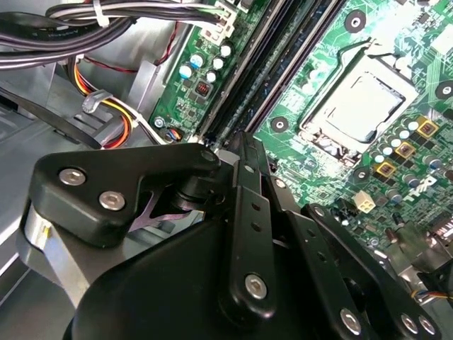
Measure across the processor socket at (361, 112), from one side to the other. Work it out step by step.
Physical size ≈ 4.8 cm
Edge pixels: (329, 88), (385, 130)
Size in the image = √((385 - 329)² + (130 - 88)²) = 70 px
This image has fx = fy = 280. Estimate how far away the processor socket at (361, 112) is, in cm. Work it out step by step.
Distance = focal length × physical size / size in the image = 280 × 4.8 / 70 = 19.2 cm
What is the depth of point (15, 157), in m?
0.124
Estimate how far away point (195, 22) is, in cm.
13.4
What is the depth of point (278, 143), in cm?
20.5
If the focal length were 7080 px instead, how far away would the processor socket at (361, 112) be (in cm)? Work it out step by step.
Distance = focal length × physical size / size in the image = 7080 × 4.8 / 70 = 485.5 cm
